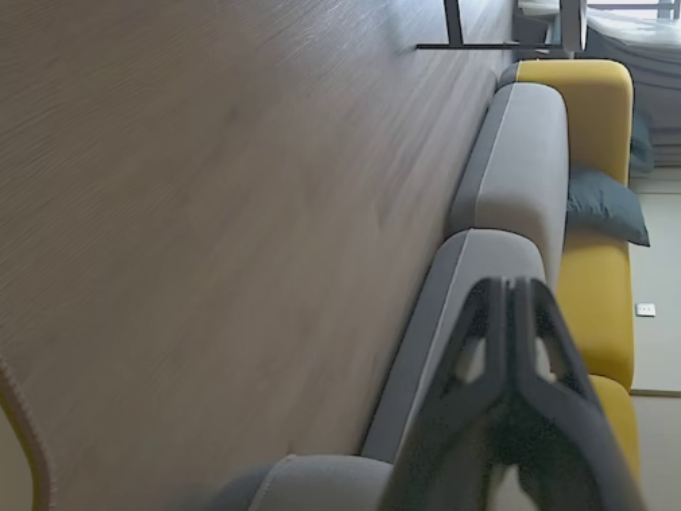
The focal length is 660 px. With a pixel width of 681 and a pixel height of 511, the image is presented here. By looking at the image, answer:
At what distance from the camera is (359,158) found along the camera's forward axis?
4.585ft

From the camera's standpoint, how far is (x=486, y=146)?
7.592 ft

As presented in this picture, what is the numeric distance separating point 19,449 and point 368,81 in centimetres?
110.7

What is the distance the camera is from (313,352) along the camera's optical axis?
4.069ft

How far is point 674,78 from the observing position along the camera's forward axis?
3.33 metres

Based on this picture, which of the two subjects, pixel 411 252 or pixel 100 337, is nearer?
pixel 100 337

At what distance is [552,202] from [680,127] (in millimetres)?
1926

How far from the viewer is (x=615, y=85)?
106.84 inches

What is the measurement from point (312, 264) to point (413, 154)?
0.63 meters

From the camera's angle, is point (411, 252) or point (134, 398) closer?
point (134, 398)

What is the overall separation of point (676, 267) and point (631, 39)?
4.468ft

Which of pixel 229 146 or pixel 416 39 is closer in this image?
pixel 229 146

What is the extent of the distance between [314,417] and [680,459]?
4.979 feet

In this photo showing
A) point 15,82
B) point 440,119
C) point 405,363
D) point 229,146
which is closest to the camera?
point 15,82

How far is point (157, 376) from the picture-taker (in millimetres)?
846

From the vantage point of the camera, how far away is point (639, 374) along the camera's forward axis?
2414 mm

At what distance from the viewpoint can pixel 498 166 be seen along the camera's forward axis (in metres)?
2.16

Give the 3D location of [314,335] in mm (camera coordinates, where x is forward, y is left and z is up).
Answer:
(1237, 41, -139)

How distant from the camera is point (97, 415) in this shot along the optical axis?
76.3 centimetres

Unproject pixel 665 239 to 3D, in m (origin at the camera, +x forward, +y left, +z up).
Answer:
(3.063, -1.611, 0.073)

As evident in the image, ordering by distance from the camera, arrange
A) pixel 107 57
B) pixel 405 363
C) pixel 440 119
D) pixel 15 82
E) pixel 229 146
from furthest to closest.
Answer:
pixel 440 119 > pixel 405 363 > pixel 229 146 > pixel 107 57 > pixel 15 82

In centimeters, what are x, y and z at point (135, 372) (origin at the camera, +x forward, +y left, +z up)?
(81.2, 21.4, -12.5)

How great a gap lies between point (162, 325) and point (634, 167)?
3.17 m
